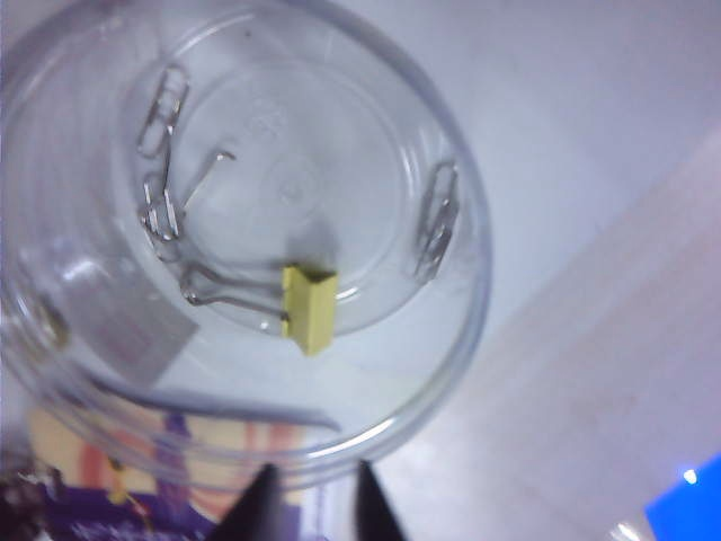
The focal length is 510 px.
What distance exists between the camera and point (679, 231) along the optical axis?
21.0 centimetres

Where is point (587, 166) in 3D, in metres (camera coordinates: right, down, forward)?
(0.061, -0.030, 0.145)

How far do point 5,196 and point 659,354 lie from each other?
0.260 m

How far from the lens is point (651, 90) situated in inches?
5.37

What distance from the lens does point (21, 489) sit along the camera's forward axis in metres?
0.191

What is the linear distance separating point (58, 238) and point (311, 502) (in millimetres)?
127

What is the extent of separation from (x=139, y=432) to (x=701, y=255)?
0.757ft

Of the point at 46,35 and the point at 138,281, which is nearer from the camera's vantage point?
the point at 46,35

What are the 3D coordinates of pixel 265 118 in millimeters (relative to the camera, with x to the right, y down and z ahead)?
(-29, -43, 144)

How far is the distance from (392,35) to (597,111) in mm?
59

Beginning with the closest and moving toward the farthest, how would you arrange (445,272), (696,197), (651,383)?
(445,272)
(696,197)
(651,383)

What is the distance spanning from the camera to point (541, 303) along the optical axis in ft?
0.740

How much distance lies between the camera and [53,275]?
0.167m

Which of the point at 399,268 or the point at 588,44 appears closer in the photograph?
the point at 588,44

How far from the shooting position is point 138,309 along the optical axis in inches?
6.69

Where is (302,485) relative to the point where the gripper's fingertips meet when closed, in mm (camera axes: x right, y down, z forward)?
(-16, 42, 97)

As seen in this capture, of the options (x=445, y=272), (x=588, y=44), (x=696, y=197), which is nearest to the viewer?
(x=588, y=44)

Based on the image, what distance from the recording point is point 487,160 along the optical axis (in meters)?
0.146

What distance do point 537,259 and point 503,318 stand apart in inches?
0.87

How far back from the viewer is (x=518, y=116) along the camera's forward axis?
0.141m

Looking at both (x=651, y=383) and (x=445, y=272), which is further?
(x=651, y=383)

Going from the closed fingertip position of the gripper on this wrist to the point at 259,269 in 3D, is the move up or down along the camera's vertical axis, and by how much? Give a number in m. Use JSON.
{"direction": "up", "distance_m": 0.039}

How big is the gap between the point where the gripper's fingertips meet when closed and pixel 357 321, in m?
0.076

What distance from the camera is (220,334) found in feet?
0.563

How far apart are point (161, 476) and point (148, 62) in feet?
0.459

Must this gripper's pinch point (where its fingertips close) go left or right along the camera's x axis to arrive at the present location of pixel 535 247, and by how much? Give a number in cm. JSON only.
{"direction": "right", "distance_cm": 5.9}

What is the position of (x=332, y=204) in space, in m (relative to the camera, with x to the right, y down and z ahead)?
(-0.011, -0.020, 0.152)
